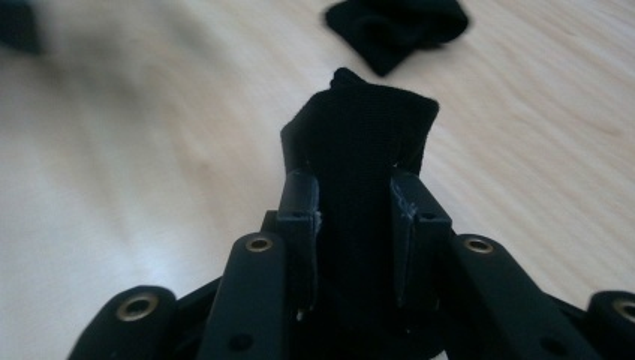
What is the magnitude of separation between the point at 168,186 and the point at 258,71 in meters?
0.095

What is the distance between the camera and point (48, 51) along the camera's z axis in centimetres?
21.3

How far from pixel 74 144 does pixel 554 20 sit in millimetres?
350

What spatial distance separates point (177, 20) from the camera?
23.5 centimetres

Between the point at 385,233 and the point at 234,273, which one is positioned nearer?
the point at 234,273

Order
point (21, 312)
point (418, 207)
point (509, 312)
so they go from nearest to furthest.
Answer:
point (509, 312) < point (418, 207) < point (21, 312)

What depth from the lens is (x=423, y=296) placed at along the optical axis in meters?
0.077

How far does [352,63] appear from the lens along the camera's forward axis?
0.726 feet

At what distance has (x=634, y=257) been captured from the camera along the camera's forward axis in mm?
163

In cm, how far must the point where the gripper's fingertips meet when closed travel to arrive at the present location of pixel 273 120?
9.9

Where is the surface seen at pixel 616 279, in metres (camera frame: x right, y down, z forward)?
(0.145, 0.049, 0.157)

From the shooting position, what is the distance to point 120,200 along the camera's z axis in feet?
0.543

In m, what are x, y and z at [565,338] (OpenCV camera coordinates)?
(0.035, 0.022, 0.045)

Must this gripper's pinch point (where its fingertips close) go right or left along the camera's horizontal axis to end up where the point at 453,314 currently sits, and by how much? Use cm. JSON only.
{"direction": "right", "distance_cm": 1.8}

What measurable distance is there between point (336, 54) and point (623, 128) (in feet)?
0.622

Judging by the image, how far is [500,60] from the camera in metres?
0.230

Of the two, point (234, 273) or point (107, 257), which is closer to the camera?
point (234, 273)

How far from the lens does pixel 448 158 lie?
187mm

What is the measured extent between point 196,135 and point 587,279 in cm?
21.6

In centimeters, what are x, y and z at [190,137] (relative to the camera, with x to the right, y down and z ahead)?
(-7.2, -2.4, 18.6)

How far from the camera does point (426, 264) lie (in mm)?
74

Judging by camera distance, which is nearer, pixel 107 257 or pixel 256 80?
pixel 107 257

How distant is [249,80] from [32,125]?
0.414ft

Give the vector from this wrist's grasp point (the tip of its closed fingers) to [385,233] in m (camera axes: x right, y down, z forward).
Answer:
(0.010, 0.008, -0.025)

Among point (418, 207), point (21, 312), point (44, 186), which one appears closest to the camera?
point (418, 207)

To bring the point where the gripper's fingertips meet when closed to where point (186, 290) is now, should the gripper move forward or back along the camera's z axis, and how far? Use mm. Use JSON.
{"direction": "forward", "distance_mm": 34}

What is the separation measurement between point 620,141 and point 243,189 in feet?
0.753
